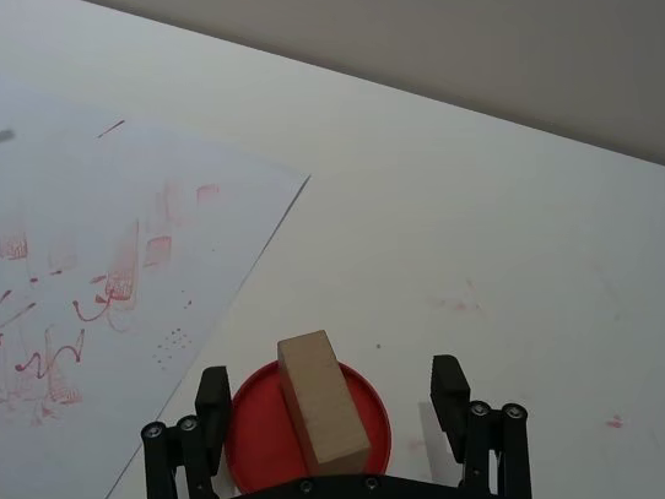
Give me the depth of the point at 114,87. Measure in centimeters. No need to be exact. 31 centimeters
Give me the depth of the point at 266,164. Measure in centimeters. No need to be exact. 28 centimeters
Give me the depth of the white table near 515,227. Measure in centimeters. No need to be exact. 27 centimeters
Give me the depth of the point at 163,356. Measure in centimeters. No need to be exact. 22 centimeters
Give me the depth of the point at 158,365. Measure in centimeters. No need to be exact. 22 centimeters
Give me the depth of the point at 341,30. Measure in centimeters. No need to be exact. 34 centimeters
